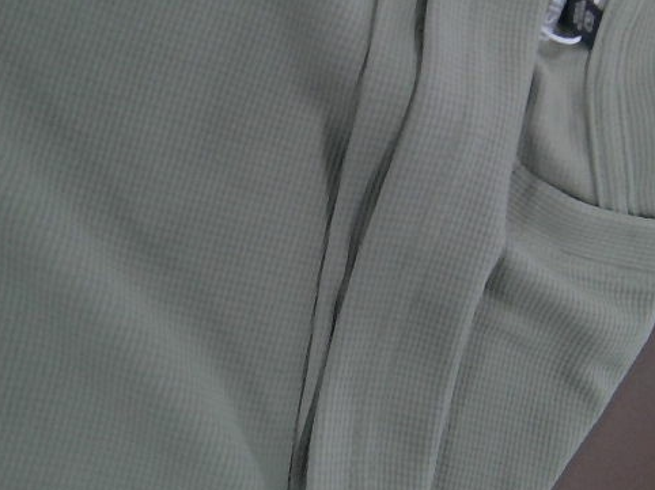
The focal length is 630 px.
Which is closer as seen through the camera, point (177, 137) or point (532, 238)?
point (177, 137)

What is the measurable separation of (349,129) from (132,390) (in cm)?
9.8

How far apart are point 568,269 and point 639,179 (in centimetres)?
3.9

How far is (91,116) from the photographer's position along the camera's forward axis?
177 mm

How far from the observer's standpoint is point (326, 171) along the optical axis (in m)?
0.188

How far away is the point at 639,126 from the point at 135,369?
17.8 cm

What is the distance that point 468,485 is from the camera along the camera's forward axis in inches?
7.92

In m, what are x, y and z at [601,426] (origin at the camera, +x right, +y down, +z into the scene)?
(0.095, 0.063, 0.216)

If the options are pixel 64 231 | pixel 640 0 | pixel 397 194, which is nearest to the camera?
pixel 64 231

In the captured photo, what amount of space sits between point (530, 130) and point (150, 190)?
0.120 meters

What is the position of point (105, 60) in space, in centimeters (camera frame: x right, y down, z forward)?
(-6.2, -5.2, 17.8)

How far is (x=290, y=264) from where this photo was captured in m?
0.187

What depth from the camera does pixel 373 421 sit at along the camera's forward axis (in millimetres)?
193

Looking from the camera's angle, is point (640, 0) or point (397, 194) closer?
point (397, 194)

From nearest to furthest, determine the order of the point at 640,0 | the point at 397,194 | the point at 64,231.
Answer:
the point at 64,231 → the point at 397,194 → the point at 640,0

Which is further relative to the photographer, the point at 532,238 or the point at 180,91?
the point at 532,238

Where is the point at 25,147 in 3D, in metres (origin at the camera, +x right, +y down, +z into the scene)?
(-0.081, -0.026, 0.170)

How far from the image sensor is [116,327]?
173 millimetres

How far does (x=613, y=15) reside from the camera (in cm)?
21.0

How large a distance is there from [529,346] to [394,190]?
0.224ft

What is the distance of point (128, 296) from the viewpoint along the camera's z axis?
0.176 m

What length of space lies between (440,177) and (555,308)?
56 millimetres

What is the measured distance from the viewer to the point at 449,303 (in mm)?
196
